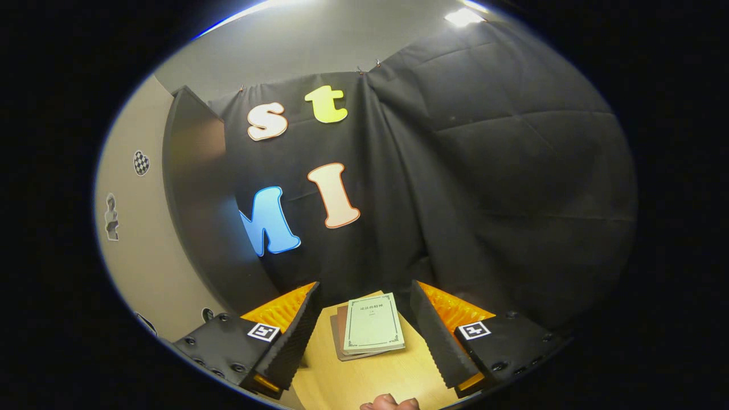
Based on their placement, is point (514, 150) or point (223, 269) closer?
point (223, 269)

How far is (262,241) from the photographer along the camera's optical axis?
64.8cm

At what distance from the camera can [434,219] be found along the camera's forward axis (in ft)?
2.202

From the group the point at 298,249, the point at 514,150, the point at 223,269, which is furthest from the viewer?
the point at 298,249

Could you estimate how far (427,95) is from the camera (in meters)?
0.550

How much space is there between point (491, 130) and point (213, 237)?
80.3cm

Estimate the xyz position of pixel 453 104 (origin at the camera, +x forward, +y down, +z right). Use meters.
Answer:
(0.481, -0.415, 0.307)

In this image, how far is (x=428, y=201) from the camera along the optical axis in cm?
67.4

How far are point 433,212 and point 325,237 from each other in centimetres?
46.3

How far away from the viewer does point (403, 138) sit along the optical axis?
696 millimetres

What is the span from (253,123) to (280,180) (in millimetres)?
344

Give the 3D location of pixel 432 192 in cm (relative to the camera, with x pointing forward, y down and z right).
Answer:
(65.7, -7.4, 25.4)

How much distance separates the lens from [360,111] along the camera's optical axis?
815 millimetres

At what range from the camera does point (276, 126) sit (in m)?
0.677

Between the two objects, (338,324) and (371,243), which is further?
(371,243)

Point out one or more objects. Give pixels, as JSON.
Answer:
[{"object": "wooden table", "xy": [364, 376]}, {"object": "pale stickered panel", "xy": [131, 228]}]

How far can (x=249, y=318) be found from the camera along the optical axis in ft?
0.240

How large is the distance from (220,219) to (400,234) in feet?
2.293
